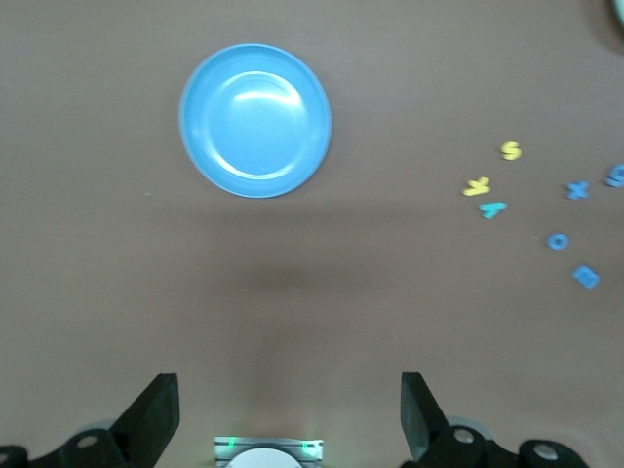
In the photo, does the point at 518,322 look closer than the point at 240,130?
No

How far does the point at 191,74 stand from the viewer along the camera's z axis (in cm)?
50.5

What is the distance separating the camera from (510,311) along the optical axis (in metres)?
0.61

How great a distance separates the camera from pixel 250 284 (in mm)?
590

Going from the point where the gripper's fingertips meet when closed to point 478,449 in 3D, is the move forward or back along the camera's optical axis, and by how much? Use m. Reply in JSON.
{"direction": "back", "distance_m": 0.066}

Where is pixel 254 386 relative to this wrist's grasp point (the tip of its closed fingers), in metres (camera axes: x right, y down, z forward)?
(-0.092, 0.191, 0.479)

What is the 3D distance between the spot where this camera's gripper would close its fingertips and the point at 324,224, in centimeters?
41.1

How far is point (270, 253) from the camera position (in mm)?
577

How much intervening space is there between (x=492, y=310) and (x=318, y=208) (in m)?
0.33

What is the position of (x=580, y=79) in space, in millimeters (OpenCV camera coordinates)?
(366, -219, 516)

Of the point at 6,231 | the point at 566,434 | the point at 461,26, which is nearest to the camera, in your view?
the point at 461,26

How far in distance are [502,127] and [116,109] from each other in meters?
0.54

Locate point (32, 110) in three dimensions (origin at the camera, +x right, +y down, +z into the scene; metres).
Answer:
(-0.387, -0.175, 0.513)

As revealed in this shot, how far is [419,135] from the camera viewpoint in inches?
20.97

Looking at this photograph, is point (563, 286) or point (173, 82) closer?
point (173, 82)

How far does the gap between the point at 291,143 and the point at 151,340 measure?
15.35 inches

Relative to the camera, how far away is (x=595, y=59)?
510mm

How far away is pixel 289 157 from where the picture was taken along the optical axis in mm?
530

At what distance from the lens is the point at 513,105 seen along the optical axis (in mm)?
524

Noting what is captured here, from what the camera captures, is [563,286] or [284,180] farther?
[563,286]

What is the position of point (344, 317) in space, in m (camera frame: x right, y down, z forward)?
(0.048, 0.127, 0.610)

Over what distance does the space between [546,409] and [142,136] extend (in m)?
0.81

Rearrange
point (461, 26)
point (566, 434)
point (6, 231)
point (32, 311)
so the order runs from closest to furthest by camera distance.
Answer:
1. point (461, 26)
2. point (6, 231)
3. point (32, 311)
4. point (566, 434)

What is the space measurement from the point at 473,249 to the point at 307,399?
0.37m

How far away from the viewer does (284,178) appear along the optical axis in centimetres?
53.3

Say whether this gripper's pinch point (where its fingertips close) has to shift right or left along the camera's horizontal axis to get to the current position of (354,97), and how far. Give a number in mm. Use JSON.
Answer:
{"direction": "right", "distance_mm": 64}

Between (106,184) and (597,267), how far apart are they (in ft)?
2.50
